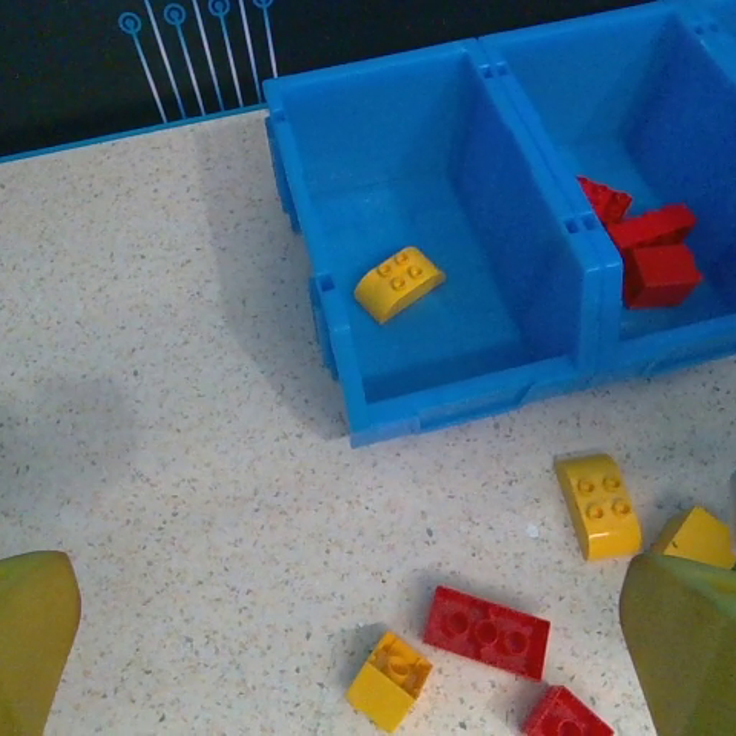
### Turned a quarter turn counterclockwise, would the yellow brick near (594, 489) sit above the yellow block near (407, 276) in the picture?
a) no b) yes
b

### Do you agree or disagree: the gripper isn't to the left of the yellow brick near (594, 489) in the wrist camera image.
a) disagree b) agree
a

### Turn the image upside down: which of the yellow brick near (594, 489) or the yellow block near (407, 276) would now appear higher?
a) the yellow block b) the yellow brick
b

